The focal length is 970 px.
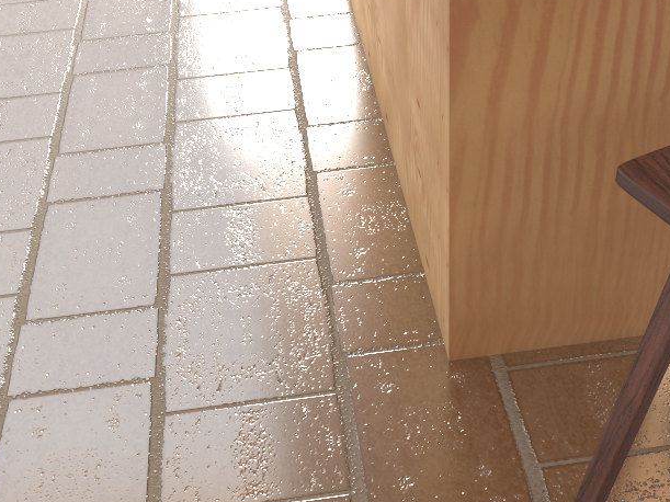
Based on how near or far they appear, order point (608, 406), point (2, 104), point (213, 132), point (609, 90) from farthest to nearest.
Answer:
point (2, 104) > point (213, 132) > point (608, 406) > point (609, 90)

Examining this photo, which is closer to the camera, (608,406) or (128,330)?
(608,406)

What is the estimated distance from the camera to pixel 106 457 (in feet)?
7.20

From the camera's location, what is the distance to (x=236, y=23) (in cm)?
390

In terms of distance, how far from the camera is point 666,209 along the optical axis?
53.8 inches

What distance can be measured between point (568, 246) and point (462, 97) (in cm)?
48

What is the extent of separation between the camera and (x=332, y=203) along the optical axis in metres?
2.90

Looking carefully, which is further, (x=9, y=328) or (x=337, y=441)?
(x=9, y=328)

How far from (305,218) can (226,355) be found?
585mm

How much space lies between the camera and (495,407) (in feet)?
7.28

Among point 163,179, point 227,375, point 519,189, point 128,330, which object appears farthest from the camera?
point 163,179

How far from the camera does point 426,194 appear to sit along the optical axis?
241 cm

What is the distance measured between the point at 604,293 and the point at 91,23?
2565 millimetres

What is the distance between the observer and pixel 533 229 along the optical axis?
6.98 feet

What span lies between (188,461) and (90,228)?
0.98 metres

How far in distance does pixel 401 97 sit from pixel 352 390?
2.77ft

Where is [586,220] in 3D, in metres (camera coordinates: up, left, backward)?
(0.07, -0.55, -2.13)

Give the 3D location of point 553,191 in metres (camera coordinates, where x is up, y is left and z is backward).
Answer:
(0.13, -0.47, -2.07)

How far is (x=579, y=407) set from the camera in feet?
7.22

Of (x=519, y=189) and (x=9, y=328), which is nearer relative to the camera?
(x=519, y=189)

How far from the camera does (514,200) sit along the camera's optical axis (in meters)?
2.07

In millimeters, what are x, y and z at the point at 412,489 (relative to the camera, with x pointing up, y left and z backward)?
(-512, -167, -2054)

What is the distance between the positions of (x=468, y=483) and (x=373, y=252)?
2.75 ft
